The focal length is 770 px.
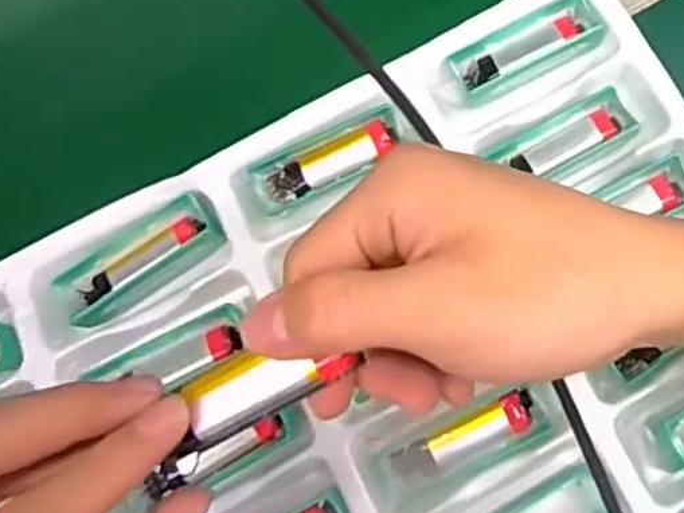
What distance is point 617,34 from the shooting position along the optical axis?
36.7cm

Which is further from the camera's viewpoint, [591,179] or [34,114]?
[34,114]

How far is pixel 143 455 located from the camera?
0.701ft

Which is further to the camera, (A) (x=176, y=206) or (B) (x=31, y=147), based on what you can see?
(B) (x=31, y=147)

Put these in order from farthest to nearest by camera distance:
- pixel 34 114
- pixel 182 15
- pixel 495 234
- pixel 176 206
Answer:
1. pixel 182 15
2. pixel 34 114
3. pixel 176 206
4. pixel 495 234

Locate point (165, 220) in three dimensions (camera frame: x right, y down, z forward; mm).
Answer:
(-83, -19, 416)

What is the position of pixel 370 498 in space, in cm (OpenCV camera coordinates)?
(1.6, 10.9, 36.3)

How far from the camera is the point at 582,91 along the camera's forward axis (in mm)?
376

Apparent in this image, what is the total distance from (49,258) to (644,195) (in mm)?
295

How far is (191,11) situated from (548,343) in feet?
2.257

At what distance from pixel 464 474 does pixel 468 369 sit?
18.2cm

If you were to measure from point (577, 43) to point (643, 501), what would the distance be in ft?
0.738

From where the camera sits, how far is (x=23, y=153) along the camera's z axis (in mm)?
719

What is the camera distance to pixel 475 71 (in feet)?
1.284

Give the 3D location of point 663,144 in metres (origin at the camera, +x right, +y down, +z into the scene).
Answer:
(0.159, -0.055, 0.353)

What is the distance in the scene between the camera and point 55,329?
423 mm

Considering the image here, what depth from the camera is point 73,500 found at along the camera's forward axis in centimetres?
20.6

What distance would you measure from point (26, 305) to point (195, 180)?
0.329 ft

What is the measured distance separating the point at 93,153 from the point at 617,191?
54.3 centimetres

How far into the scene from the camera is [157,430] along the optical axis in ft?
0.710

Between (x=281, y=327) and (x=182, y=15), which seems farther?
(x=182, y=15)

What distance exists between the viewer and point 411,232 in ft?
0.661

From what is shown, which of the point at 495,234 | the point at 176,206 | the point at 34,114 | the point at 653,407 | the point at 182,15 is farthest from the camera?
the point at 182,15
